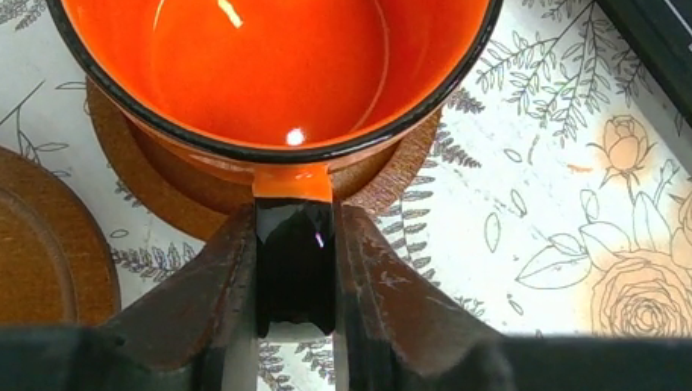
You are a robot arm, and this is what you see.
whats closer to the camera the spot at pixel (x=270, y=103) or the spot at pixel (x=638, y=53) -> spot at pixel (x=270, y=103)
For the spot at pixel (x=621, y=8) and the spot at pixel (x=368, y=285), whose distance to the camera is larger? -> spot at pixel (x=621, y=8)
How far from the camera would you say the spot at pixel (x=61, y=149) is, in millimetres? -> 197
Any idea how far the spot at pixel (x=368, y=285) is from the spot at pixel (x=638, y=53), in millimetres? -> 160
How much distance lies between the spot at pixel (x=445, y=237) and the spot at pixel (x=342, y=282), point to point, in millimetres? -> 118
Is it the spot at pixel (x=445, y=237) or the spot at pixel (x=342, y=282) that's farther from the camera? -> spot at pixel (x=445, y=237)
